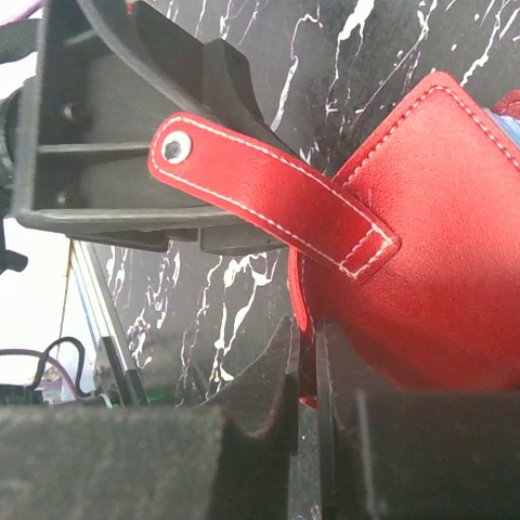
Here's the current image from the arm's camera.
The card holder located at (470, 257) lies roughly fifty-three millimetres from the fingertips.
